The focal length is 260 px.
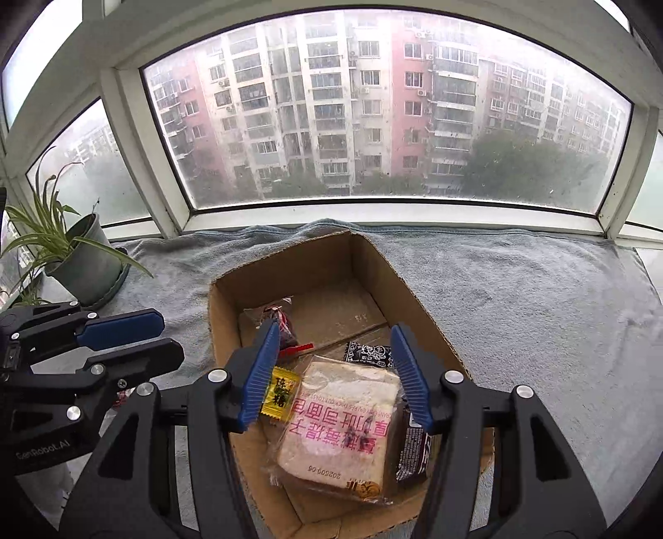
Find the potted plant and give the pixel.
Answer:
[79, 265]

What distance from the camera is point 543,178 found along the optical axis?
301mm

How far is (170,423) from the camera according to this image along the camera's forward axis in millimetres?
54

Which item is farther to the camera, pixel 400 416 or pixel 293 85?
pixel 293 85

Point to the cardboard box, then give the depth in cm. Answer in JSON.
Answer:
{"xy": [414, 298], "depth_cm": 20.6}

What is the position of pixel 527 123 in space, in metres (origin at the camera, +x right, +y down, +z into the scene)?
(0.279, -0.199, 0.245)

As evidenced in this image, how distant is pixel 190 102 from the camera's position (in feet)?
0.877

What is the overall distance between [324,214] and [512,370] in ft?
1.044

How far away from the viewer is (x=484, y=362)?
0.212m

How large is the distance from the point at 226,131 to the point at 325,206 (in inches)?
7.33

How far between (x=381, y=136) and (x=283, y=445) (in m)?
0.351

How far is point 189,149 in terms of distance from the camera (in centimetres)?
32.4

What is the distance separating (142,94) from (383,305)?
0.438m

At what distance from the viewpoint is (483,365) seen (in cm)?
21.1

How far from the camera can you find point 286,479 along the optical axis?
135 millimetres

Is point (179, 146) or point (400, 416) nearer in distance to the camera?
point (400, 416)

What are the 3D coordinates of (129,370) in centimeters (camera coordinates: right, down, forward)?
(-8.9, 4.7, 7.8)

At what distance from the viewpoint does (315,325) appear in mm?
261

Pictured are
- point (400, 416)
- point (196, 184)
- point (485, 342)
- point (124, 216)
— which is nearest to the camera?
point (400, 416)
